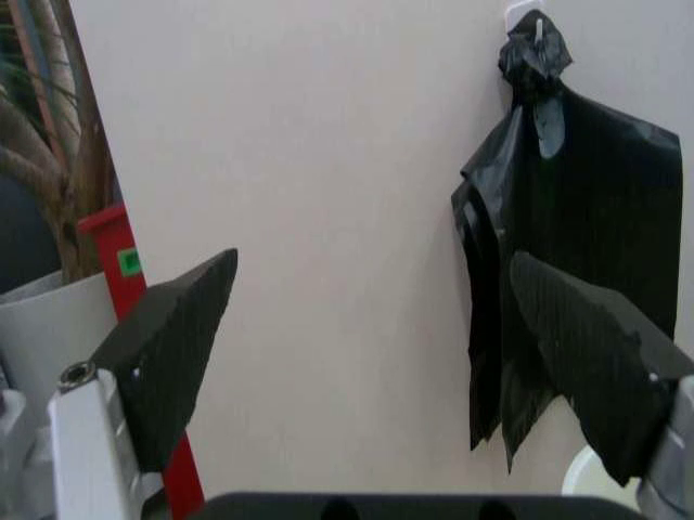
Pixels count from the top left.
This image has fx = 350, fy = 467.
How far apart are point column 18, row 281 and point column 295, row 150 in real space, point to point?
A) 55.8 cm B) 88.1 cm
B) 88.1 cm

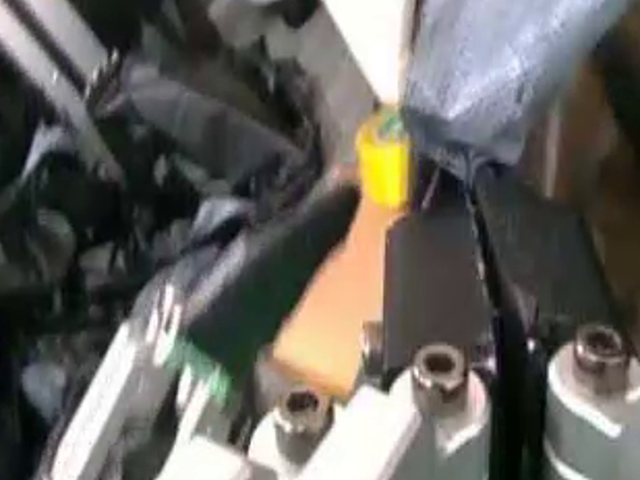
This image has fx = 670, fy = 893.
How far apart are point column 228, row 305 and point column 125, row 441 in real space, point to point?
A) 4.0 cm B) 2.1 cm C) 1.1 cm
A) 4.0 cm

